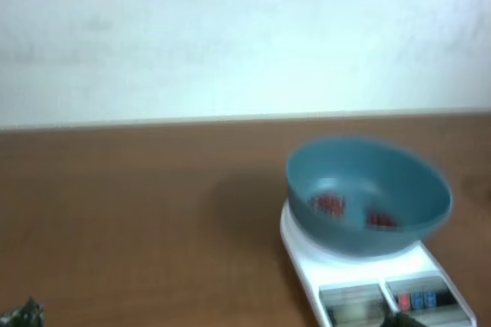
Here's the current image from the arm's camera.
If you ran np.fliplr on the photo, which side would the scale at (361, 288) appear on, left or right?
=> Left
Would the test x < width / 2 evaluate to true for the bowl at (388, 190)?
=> No
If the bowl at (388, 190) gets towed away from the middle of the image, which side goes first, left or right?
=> Right
